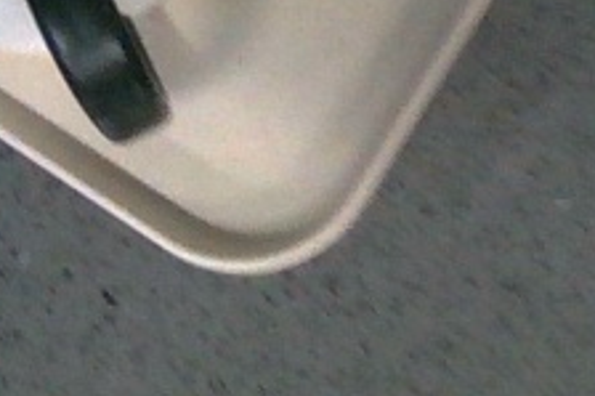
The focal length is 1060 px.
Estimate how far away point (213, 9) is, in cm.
28.4
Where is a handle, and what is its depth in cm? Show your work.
Position in the image: (94, 46)
Opposite edges: (54, 59), (127, 22)
Size in the image = sqrt((127 - 54)^2 + (59 - 22)^2) = 82 px
Actual size ≈ 1.6 cm
Depth = focal length * actual size / size in the image = 1060 * 1.6 / 82 = 20.7 cm
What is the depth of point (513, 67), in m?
0.276
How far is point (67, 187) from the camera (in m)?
0.274
